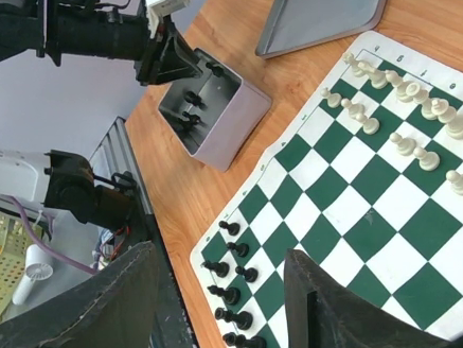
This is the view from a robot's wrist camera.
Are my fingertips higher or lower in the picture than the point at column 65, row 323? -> higher
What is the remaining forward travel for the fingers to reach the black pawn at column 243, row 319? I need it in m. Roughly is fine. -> 0.11 meters
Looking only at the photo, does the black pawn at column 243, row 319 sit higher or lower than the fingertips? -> lower
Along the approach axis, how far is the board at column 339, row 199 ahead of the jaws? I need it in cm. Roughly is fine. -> 19 centimeters
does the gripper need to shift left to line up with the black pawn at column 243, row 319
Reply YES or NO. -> NO
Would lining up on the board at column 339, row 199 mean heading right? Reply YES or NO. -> YES
